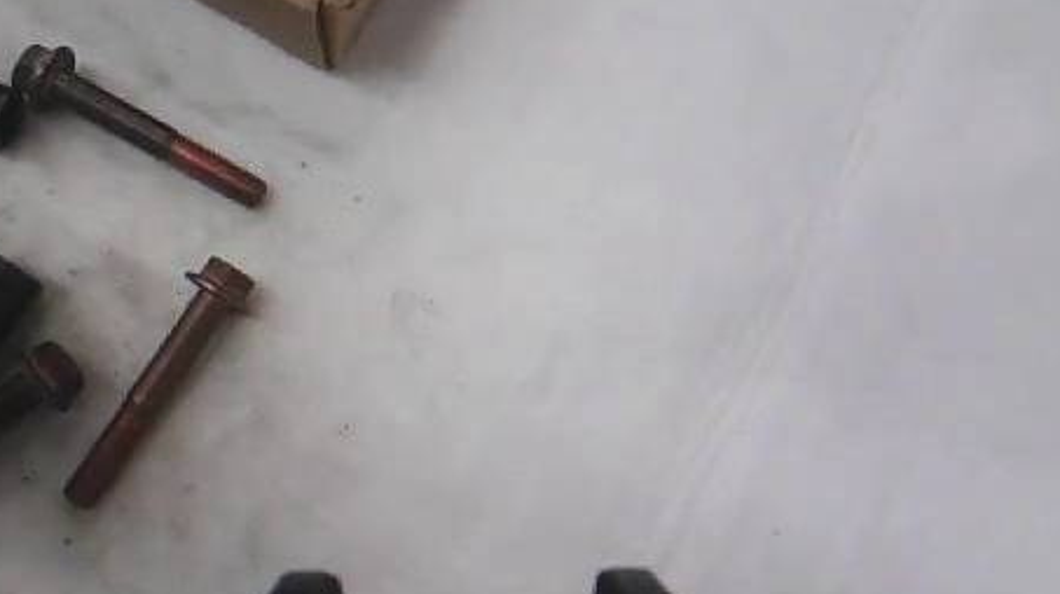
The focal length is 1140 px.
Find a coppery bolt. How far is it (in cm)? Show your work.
Position in the image: (223, 286)
Edges: (93, 505), (231, 266)
Size in the image = √((231 - 93)² + (505 - 266)²) = 276 px
Actual size ≈ 7.3 cm
Depth = focal length · actual size / size in the image = 1140 · 7.3 / 276 = 30.2 cm
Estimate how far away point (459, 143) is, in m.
0.337
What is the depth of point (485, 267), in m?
0.330
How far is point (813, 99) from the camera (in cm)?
34.9
